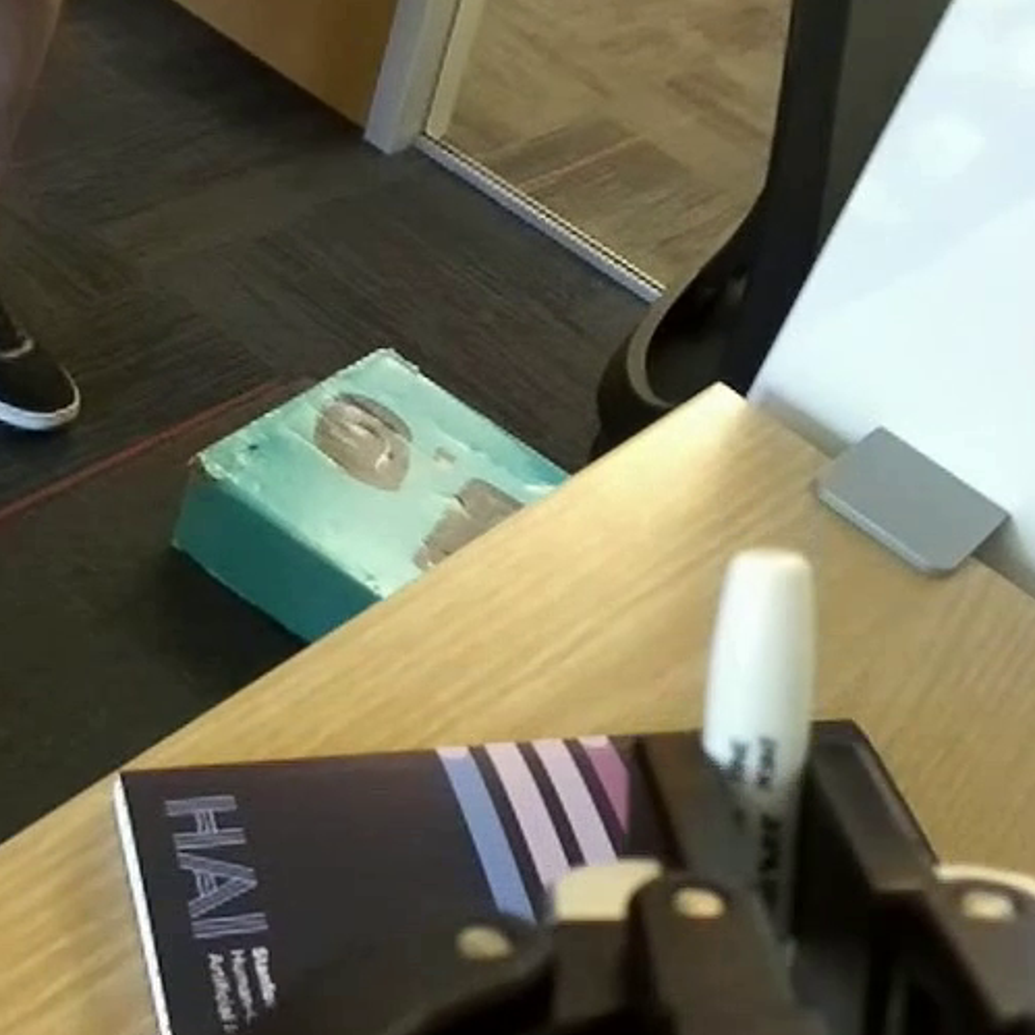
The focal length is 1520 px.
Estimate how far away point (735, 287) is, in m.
1.142
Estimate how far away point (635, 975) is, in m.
0.121
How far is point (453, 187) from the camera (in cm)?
222.9
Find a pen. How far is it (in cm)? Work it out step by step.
Position in the image: (760, 644)
Edges: (701, 735), (808, 744)
Apparent span = √((808 - 701)² + (744 - 735)²) = 107 px
True span ≈ 1.1 cm
Depth = focal length · true span / apparent span = 1520 · 1.1 / 107 = 15.6 cm
